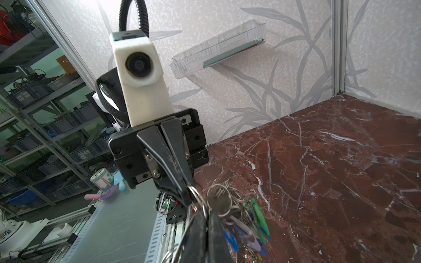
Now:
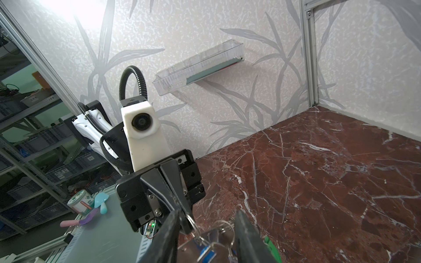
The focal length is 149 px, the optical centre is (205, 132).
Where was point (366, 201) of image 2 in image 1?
[393, 193]
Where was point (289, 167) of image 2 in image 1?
[307, 156]
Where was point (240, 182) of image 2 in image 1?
[254, 168]
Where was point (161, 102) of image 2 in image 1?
[177, 86]
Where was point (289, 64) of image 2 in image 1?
[314, 47]
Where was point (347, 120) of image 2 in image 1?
[377, 110]
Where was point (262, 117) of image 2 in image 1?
[280, 105]
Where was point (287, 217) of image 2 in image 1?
[303, 204]
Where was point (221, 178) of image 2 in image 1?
[234, 164]
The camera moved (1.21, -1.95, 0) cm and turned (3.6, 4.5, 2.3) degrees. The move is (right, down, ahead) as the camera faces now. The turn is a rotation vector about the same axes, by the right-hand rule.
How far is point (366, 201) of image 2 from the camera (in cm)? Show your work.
Match in image 1: (393, 193)
Lens distortion: small, but non-square pixels can throw off triangulation
Estimated depth ≈ 33.4 cm
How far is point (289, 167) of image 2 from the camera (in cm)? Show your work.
Match in image 1: (307, 156)
Lens distortion: small
Corrected for the turn = (307, 156) rotated by (-3.6, -4.5, -2.3) degrees = (293, 161)
Shift in y = 161 - 167 = -6 px, too small to triangulate
Estimated depth ≈ 48.5 cm
